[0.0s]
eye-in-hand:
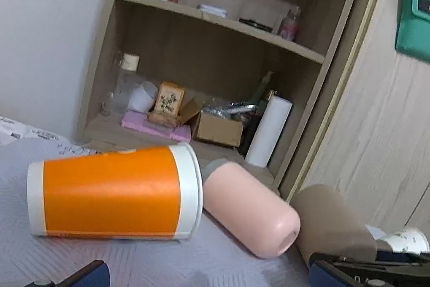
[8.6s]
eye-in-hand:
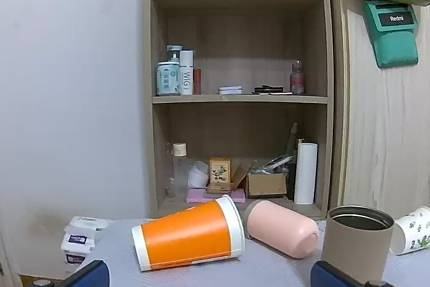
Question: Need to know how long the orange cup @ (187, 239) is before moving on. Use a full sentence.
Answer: The length of the orange cup @ (187, 239) is about 14.0 cm.

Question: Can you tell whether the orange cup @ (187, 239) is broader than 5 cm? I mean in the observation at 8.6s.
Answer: yes

